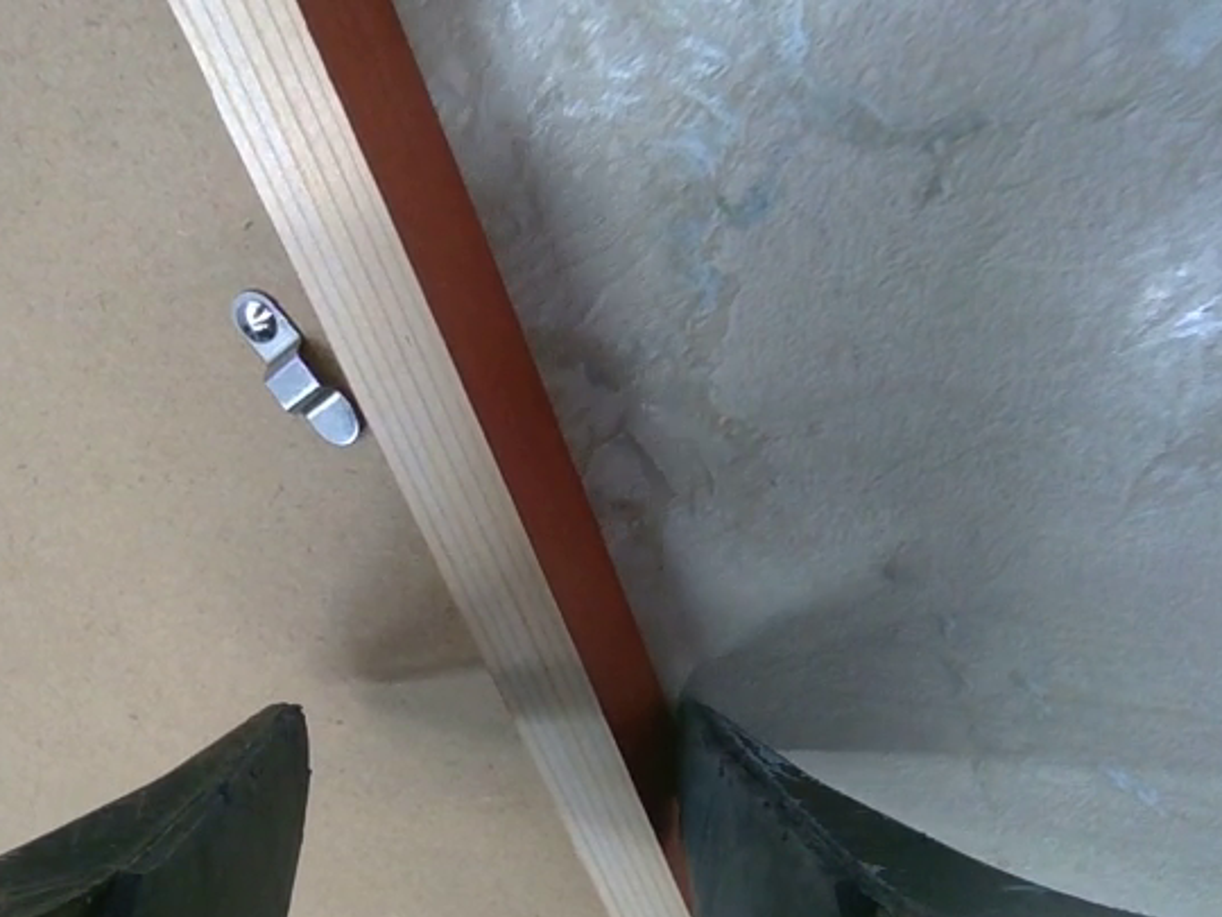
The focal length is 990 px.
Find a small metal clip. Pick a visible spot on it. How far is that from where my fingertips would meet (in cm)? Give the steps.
Where the fingertips would meet: at (487, 731), depth ~ 14.8 cm
Small metal clip: at (265, 327), depth ~ 13.4 cm
Forward = object depth - fingertip depth = 13.4 - 14.8 = -1.4 cm
Right of the fingertips ~ -3.0 cm
Down from the fingertips ~ -5.7 cm
Straight-line distance = sqrt(forward**2 + right**2 + down**2) = sqrt((-1.4)**2 + (-3.0)**2 + (-5.7)**2) = 6.6 cm
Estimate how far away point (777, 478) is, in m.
0.123
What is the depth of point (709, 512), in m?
0.129
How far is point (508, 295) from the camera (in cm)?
12.2
